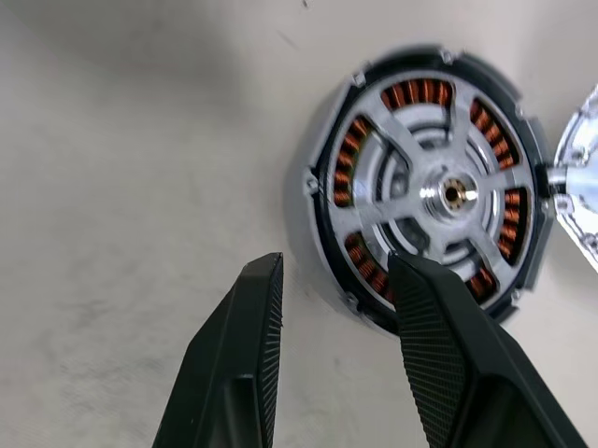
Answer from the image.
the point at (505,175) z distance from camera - 13 cm
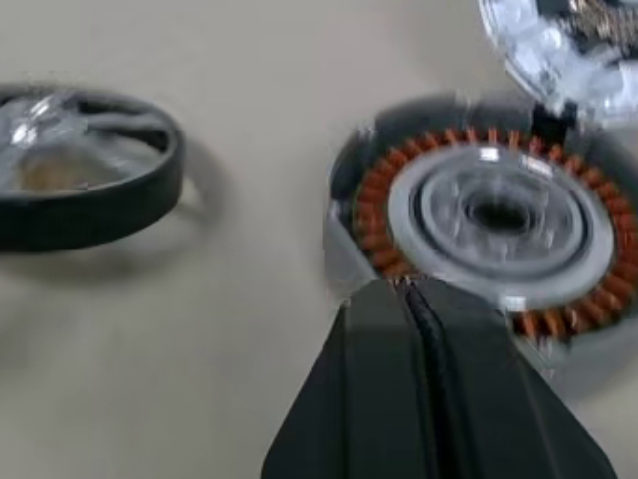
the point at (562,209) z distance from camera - 20 cm
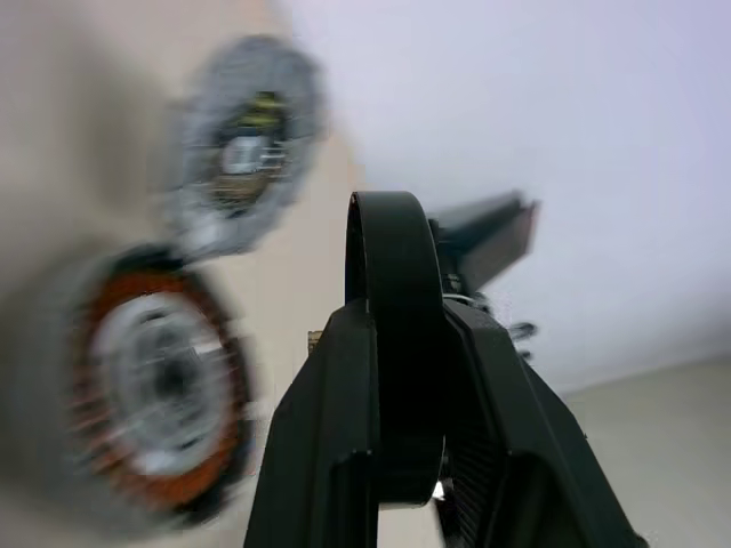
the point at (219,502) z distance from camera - 15 cm
